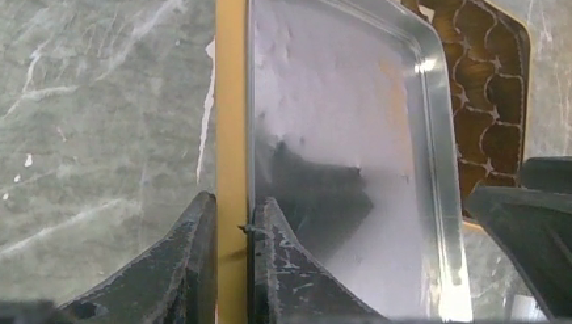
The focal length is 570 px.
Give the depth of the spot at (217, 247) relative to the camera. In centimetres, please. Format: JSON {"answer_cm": 10.5}
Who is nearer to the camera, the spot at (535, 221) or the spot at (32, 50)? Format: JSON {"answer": "spot at (535, 221)"}
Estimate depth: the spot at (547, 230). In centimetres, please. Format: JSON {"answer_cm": 21.4}
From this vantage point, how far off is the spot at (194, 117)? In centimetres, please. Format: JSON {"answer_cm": 35.4}
